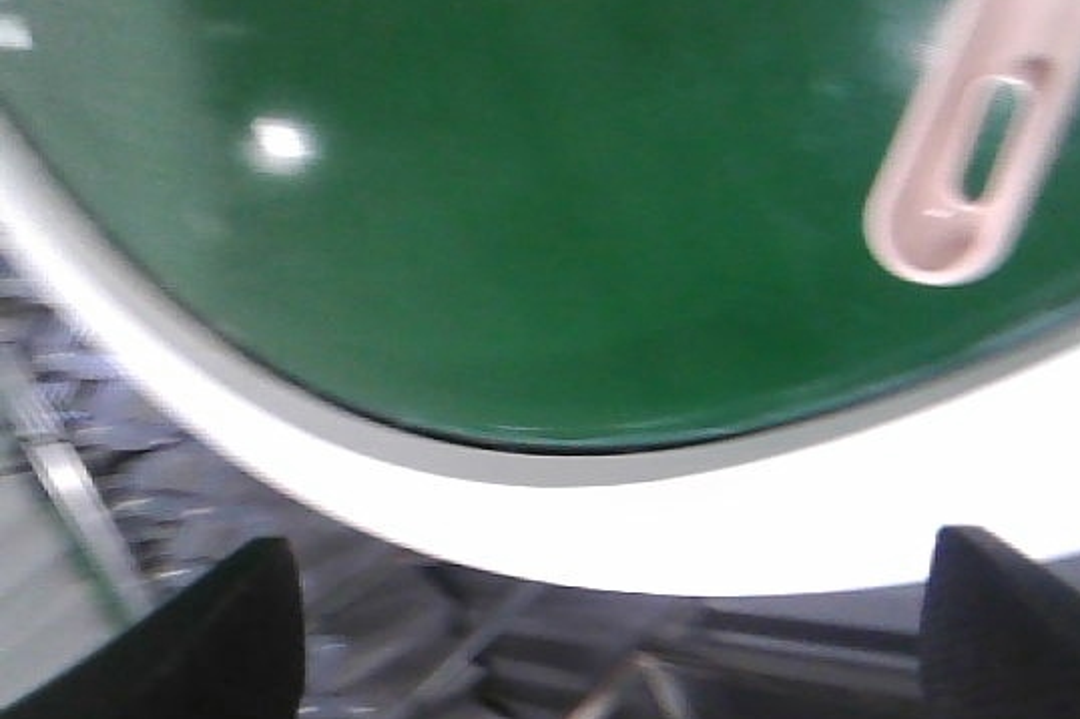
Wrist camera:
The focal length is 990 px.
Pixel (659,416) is 0 centimetres above the work surface.
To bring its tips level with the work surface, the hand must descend 23 centimetres.
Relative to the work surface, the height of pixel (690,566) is 3 centimetres.
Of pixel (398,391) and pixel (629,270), pixel (629,270) is lower.
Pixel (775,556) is 3 centimetres above the work surface.
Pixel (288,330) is 4 centimetres above the work surface.
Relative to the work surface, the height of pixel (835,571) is 3 centimetres.
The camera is 29 centimetres above the work surface.
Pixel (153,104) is 4 centimetres above the work surface.
